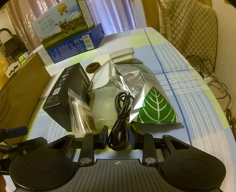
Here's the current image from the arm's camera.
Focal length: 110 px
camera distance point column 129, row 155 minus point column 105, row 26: -106 cm.
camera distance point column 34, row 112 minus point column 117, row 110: 13 cm.
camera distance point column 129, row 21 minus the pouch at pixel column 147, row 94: 95 cm.
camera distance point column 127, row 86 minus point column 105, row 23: -96 cm.
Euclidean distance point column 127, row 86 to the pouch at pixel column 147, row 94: 6 cm.
